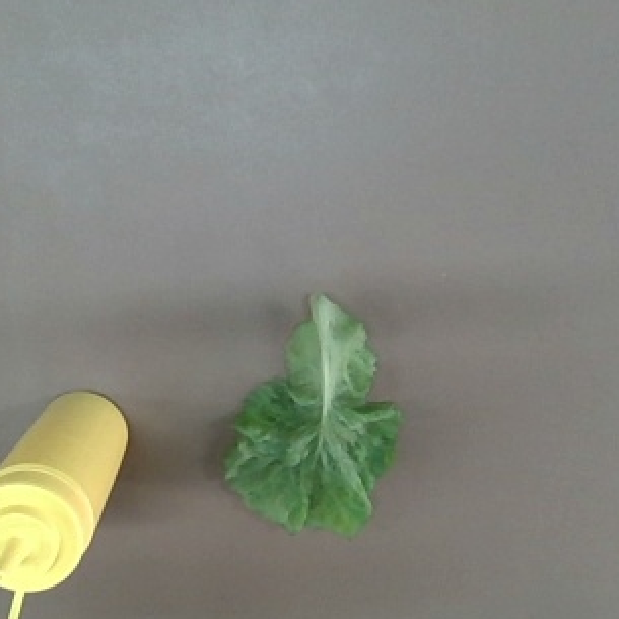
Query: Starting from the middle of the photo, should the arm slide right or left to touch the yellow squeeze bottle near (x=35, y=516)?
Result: Left.
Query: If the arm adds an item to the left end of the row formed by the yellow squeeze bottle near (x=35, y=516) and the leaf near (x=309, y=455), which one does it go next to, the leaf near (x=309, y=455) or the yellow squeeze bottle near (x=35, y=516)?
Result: The yellow squeeze bottle.
